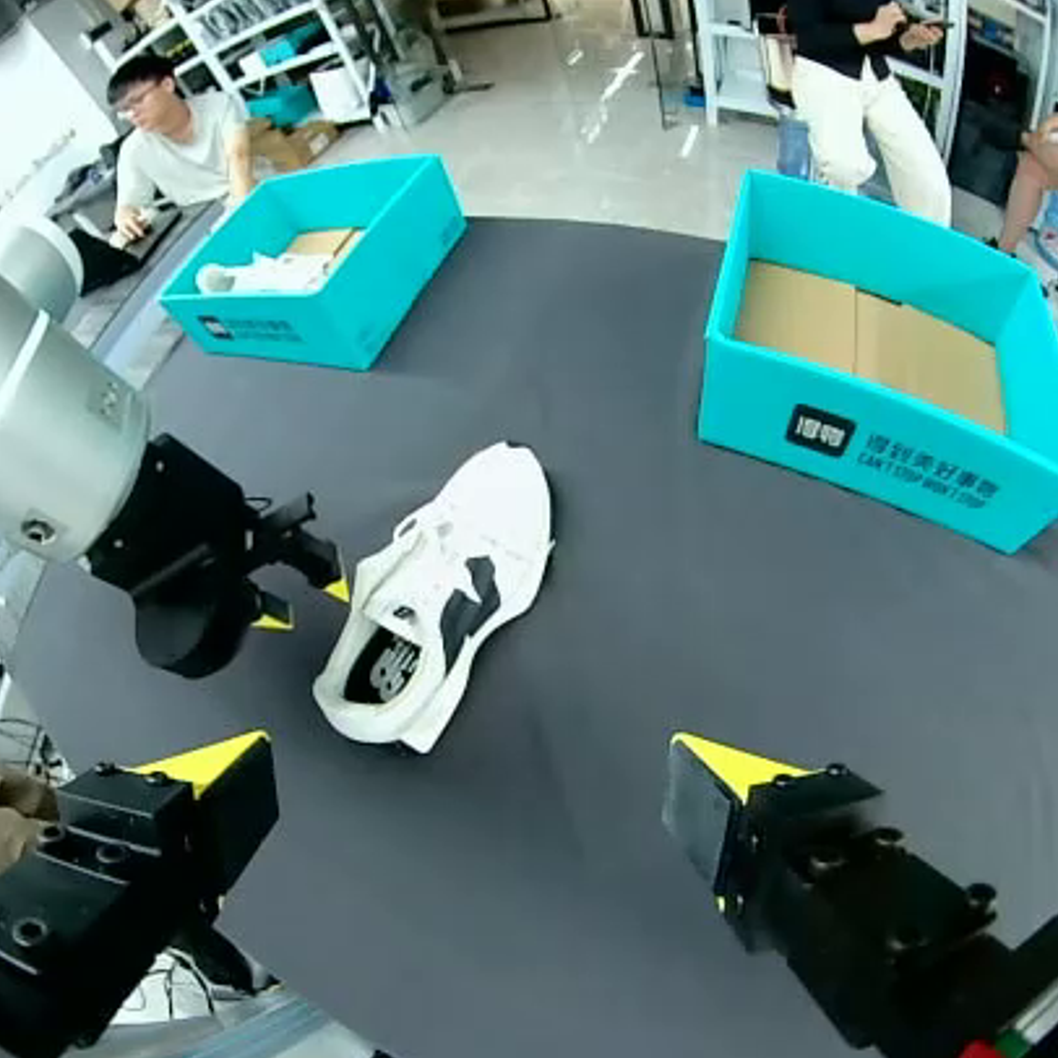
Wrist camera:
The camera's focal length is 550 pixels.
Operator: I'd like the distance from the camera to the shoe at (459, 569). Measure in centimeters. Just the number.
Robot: 42
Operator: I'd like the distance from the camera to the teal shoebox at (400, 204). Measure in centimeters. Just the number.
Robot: 58
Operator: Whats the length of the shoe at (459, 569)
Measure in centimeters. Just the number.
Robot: 28
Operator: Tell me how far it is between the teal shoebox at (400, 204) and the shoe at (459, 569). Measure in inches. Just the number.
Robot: 19
